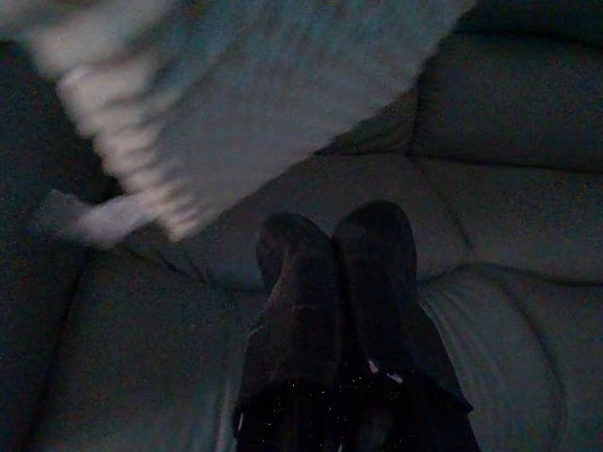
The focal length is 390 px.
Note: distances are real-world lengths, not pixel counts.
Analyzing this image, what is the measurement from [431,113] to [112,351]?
2.210 feet

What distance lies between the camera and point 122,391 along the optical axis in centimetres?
33.4

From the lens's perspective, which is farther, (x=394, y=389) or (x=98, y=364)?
(x=98, y=364)

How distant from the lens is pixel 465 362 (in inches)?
17.22

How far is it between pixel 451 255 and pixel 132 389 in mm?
441

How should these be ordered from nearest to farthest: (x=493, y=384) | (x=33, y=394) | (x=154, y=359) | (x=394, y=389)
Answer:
(x=394, y=389) → (x=33, y=394) → (x=154, y=359) → (x=493, y=384)

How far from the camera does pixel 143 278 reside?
41.6cm

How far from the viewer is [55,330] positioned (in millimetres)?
338

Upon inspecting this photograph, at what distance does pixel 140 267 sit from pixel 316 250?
1.295 feet

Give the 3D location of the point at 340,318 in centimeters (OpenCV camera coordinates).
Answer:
(0.6, 1.5, 6.4)

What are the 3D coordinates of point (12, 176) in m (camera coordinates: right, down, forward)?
(-0.260, -0.046, 0.339)

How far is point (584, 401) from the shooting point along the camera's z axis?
0.452 metres

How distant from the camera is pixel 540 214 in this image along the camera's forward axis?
0.675m

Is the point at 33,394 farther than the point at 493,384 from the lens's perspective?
No

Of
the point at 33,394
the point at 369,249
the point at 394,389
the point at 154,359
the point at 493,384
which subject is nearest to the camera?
the point at 394,389

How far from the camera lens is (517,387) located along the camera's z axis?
0.434 m

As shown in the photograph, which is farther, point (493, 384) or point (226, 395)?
point (493, 384)

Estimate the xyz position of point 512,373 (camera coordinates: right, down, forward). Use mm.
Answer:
(235, 166, 440)

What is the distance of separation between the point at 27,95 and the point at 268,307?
44.9cm

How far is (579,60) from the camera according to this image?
2.544 feet

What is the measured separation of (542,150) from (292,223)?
2.914ft

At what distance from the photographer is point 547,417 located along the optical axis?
435 millimetres

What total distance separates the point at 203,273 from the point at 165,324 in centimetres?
8.3
